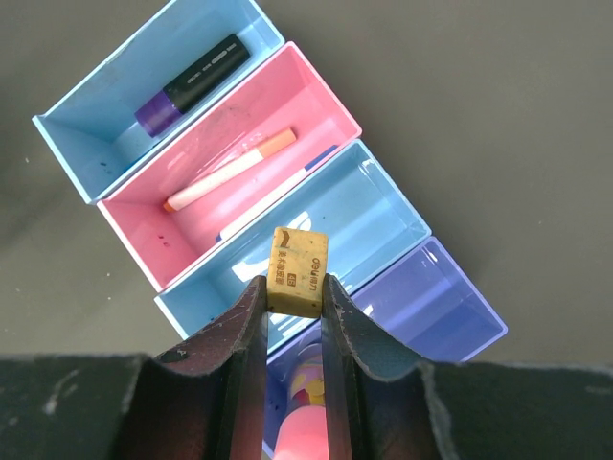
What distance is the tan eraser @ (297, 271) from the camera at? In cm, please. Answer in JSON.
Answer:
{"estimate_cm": 14.2}
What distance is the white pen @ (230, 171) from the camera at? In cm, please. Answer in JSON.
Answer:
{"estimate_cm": 30.2}
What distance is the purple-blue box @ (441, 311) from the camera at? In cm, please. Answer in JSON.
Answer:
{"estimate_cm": 29.2}
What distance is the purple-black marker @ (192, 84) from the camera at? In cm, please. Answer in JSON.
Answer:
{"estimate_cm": 29.9}
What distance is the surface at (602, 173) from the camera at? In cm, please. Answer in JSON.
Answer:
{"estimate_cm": 27.8}
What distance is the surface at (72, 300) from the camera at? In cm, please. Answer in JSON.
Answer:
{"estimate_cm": 33.7}
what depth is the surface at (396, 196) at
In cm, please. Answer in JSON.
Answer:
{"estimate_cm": 24.5}
